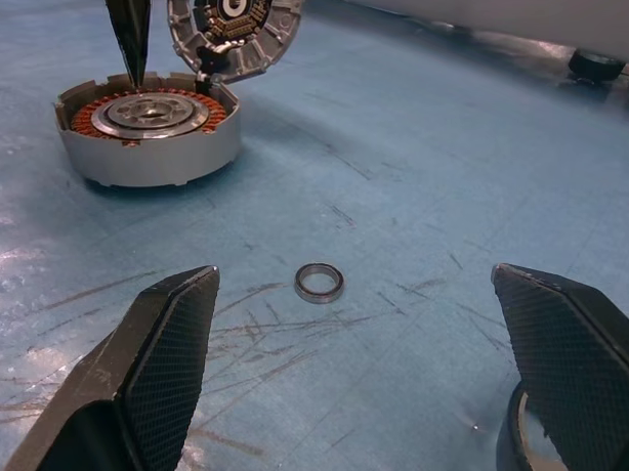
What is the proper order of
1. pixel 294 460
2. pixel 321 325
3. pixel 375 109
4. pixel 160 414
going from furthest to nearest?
pixel 375 109, pixel 321 325, pixel 294 460, pixel 160 414

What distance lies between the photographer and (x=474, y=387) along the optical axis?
0.142 meters

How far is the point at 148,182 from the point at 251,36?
0.111m

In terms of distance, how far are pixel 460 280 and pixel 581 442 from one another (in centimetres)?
11.5

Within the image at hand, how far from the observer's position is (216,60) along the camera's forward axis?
0.244m

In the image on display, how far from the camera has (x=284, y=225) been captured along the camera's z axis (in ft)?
0.666

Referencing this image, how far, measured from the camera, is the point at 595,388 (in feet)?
0.218

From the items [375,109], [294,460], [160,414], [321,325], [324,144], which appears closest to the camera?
[160,414]

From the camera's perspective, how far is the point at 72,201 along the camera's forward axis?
0.679 ft

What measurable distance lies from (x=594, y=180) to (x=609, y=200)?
0.073 ft

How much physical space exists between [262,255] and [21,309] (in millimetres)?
96

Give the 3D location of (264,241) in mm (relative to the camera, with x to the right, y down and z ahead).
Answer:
(-23, 3, 192)

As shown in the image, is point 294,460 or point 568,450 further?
point 294,460

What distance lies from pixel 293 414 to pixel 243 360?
1.02 inches

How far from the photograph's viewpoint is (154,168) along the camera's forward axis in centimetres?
19.4

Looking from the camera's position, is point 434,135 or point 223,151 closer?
point 223,151

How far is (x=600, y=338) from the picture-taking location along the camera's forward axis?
6.6cm

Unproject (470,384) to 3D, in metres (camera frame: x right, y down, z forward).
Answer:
(0.055, 0.053, 0.142)

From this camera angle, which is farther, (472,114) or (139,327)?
(472,114)

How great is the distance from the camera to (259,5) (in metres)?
0.235

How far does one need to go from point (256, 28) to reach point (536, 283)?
0.218 metres

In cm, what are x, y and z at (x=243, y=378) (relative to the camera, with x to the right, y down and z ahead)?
(-2.4, 4.9, 13.7)

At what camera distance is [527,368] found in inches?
3.44
